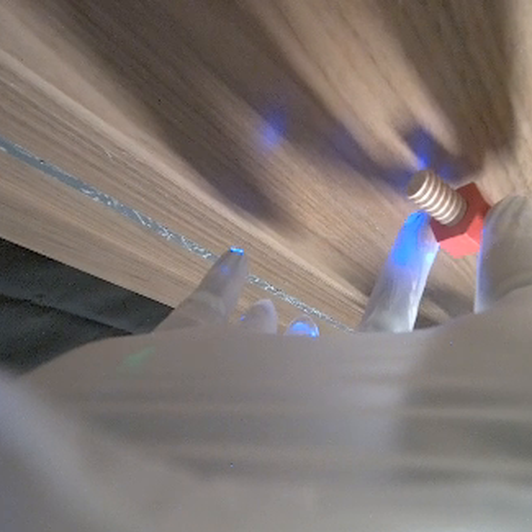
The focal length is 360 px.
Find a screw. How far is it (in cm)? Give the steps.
Pixel: (431, 193)
Endpoints: (413, 177), (459, 219)
Size in pixels = √((459 - 413)² + (219 - 177)²) = 62 px
Real size ≈ 2.1 cm
Depth = focal length · real size / size in pixels = 360 · 2.1 / 62 = 12.2 cm
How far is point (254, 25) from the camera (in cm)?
10.9
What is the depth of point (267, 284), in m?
0.338
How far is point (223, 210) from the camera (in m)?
0.222
